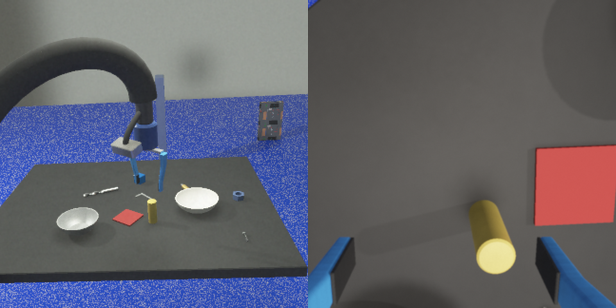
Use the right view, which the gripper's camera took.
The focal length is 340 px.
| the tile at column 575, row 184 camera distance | 277 millimetres |
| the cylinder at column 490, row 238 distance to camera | 217 millimetres |
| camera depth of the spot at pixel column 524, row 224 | 288 millimetres |
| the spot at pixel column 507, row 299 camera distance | 305 millimetres |
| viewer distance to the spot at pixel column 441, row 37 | 248 millimetres |
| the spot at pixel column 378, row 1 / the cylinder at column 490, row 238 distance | 180 millimetres |
